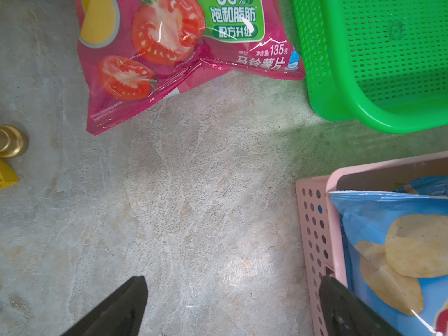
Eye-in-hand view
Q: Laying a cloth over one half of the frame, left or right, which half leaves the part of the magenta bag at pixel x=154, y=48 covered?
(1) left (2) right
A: (1)
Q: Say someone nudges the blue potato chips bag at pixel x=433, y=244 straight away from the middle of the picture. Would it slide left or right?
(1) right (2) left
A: (1)
